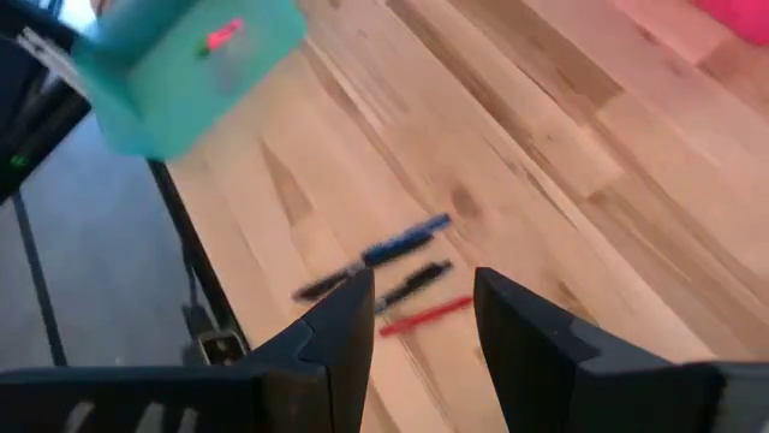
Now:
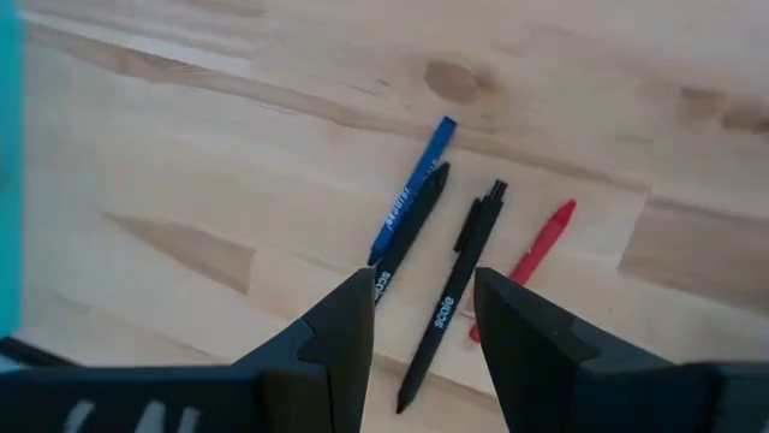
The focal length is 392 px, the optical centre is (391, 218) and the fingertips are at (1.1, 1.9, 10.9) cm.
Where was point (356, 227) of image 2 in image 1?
[368, 234]
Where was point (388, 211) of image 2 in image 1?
[387, 237]
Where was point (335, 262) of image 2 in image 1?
[348, 246]
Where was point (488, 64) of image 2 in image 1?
[484, 206]
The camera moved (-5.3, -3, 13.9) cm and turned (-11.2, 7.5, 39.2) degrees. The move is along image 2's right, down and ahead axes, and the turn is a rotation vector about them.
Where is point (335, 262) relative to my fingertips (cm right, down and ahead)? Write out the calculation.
In image 1: (348, 246)
Lens distortion: small
Corrected for the turn = (348, 246) rotated by (11.2, -7.5, -39.2) degrees = (302, 213)
Parallax in y = 213 - 262 = -49 px
Pixels from centre = 213 - 218 = -5 px
Depth = (focal length · move down - pixels from centre · move ahead) / parallax = (392 · (-3) - (-5) · 13.9) / (-49) = (-1176 - (-69.5)) / (-49) = -1106.5 / (-49) = 22.6 cm
Right of the camera = (x - centre x) · depth / focal length = (335 - 391) · 22.6 / 392 = -3.2 cm
Down from the camera = (y - centre y) · depth / focal length = (262 - 218) · 22.6 / 392 = 2.5 cm
From the fingertips = (right, down, depth) - fingertips = (-3.2, 2.5, 22.6) - (1.1, 1.9, 10.9) = (-4.3, 0.6, 11.7) cm
Between the fingers? no
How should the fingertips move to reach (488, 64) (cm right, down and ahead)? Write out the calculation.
In image 1: (484, 206)
Lens distortion: small
Corrected for the turn = (484, 206) rotated by (11.2, -7.5, -39.2) degrees = (383, 94)
Parallax in x = 383 - 488 = -105 px
Pixels from centre = 383 - 391 = -8 px
Depth = (focal length · move right - pixels from centre · move ahead) / parallax = (392 · (-5.3) - (-8) · 13.9) / (-105) = (-2077.6 - (-111.2)) / (-105) = -1966.4 / (-105) = 18.7 cm
Right of the camera = (x - centre x) · depth / focal length = (488 - 391) · 18.7 / 392 = 4.6 cm
Down from the camera = (y - centre y) · depth / focal length = (64 - 218) · 18.7 / 392 = -7.3 cm
From the fingertips = (right, down, depth) - fingertips = (4.6, -7.3, 18.7) - (1.1, 1.9, 10.9) = (3.5, -9.2, 7.8) cm
Between the fingers? no
